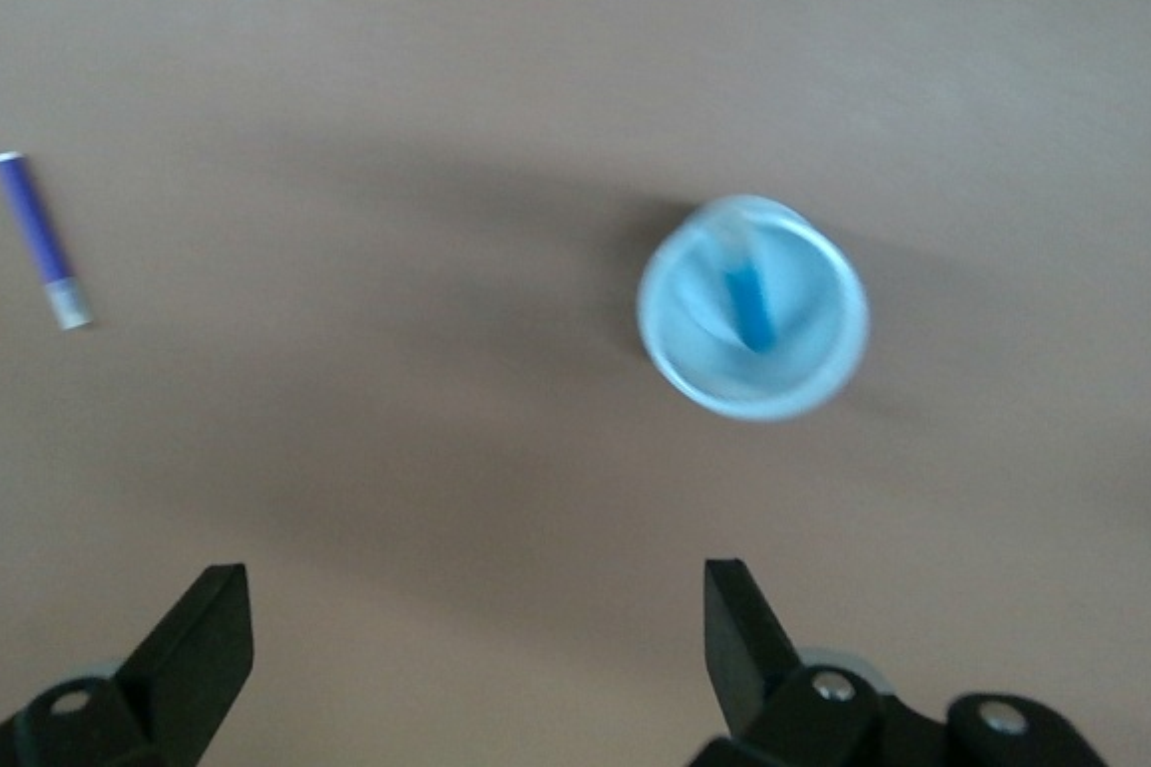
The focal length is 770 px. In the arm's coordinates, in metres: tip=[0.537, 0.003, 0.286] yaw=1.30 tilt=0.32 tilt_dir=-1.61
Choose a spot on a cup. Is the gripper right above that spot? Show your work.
Cup: at (684, 351)
Spot straight below the gripper: (660, 306)
Gap right in the picture: about 0.019 m
Gap up in the picture: about -0.010 m
Picture right, in the arm's axes = (cos(yaw), sin(yaw)) = (cos(1.30), sin(1.30)) = (0.267, 0.964)
Picture up, in the arm's axes = (-sin(yaw), cos(yaw)) = (-0.964, 0.267)
Move = gap right * picture right + gap up * picture up = 0.019 * (0.267, 0.964) + (-0.010) * (-0.964, 0.267) = (0.015, 0.016) m
Target = tip + move = (0.537, 0.003) + (0.015, 0.016) = (0.552, 0.019) m
Distance to move = sqrt(0.015^2 + 0.016^2) = 0.022 m
Lined up (within 0.02 m)? 0.022 >= 0.02, so no
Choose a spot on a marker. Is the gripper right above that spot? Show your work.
Marker: at (753, 305)
Spot straight below the gripper: (660, 306)
Gap right in the picture: about 0.052 m
Gap up in the picture: about 0.012 m
Picture right, in the arm's axes = (cos(yaw), sin(yaw)) = (cos(1.30), sin(1.30)) = (0.267, 0.964)
Picture up, in the arm's axes = (-sin(yaw), cos(yaw)) = (-0.964, 0.267)
Move = gap right * picture right + gap up * picture up = 0.052 * (0.267, 0.964) + 0.012 * (-0.964, 0.267) = (0.002, 0.053) m
Target = tip + move = (0.537, 0.003) + (0.002, 0.053) = (0.539, 0.056) m
Distance to move = sqrt(0.002^2 + 0.053^2) = 0.053 m
Lined up (within 0.02 m)? 0.053 >= 0.02, so no
